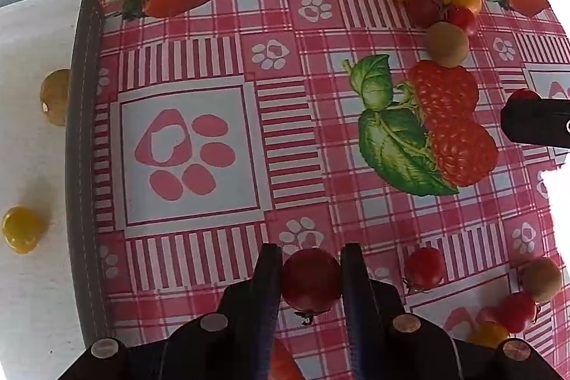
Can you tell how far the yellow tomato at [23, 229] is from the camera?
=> 4.7 inches
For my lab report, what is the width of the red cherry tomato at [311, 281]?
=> 0.8 inches
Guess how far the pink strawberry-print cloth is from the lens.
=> 7.1 inches
